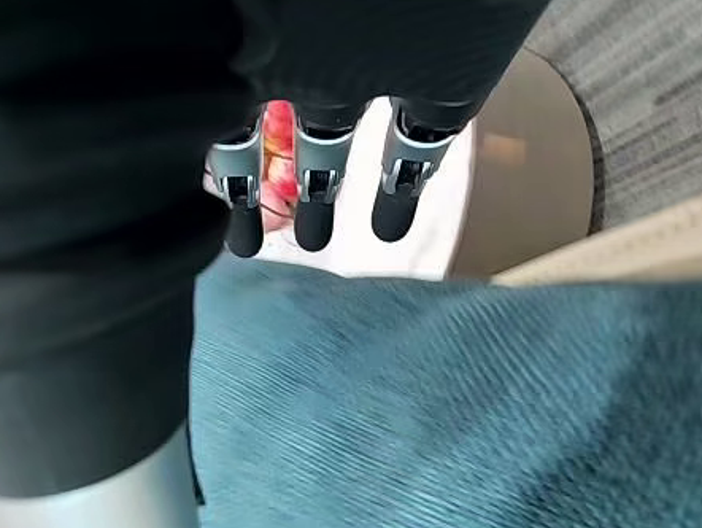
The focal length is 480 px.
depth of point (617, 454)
137 millimetres.
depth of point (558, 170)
626 millimetres.
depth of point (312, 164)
164 millimetres.
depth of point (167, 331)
59 millimetres.
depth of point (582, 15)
703 millimetres.
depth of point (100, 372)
52 millimetres.
